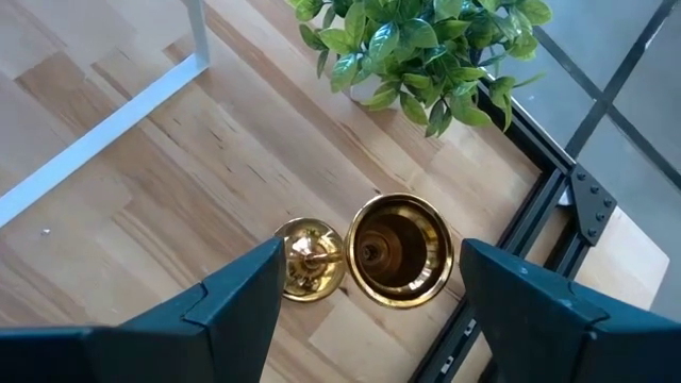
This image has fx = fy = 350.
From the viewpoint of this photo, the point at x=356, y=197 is 30 centimetres away.
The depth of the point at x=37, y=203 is 23 centimetres.
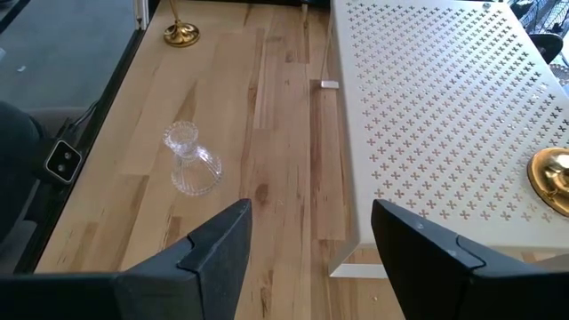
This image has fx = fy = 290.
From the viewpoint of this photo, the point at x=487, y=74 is 30 centimetres away.
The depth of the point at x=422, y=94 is 28 centimetres.
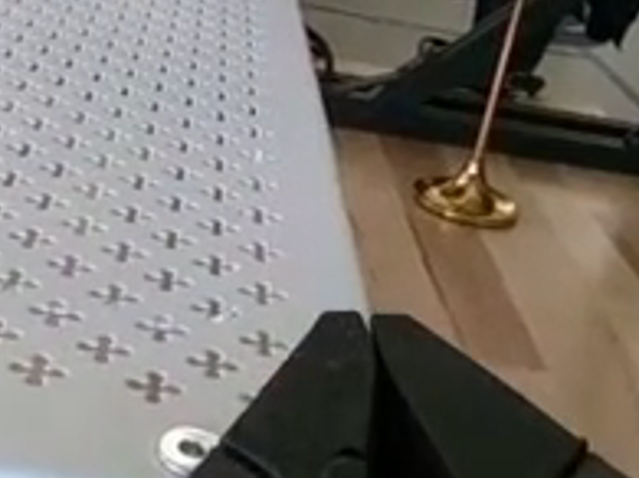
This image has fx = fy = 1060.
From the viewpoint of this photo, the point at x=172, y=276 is 16 centimetres away.
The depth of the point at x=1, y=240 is 16 centimetres.
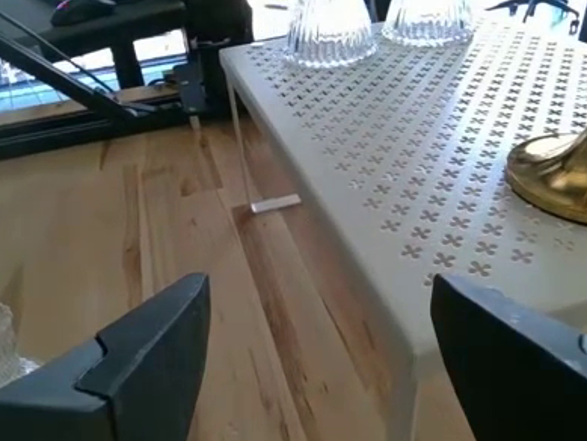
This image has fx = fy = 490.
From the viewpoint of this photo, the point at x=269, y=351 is 34 centimetres away.
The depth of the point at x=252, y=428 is 29 centimetres.
